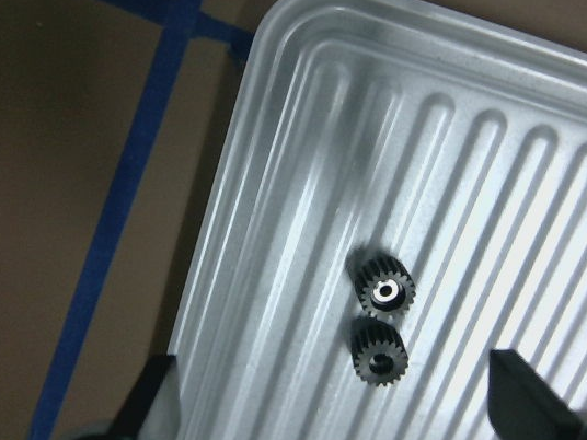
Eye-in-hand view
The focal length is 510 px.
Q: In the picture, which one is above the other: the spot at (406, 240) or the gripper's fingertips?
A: the spot at (406, 240)
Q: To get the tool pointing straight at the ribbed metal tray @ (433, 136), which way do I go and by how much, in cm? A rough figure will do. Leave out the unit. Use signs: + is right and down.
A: +4, -7
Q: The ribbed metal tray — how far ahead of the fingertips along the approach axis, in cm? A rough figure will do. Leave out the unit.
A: 4
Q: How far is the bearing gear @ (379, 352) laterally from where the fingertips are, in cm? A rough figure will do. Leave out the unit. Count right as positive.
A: +2
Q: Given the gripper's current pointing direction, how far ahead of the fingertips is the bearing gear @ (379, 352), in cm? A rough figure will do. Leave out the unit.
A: 4
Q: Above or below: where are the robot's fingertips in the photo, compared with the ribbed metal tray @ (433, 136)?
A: below
